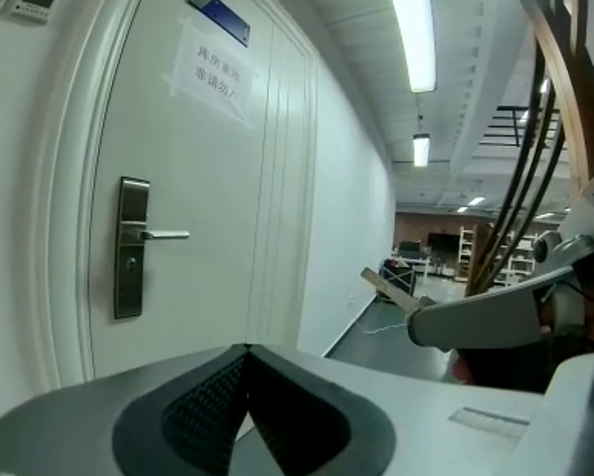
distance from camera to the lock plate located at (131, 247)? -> 0.43 metres.
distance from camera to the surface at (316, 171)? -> 1.25 metres.
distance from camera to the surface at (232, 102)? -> 0.66 metres.
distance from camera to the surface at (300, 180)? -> 1.07 metres.
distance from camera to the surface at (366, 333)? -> 2.35 metres.
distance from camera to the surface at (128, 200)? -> 0.41 metres.
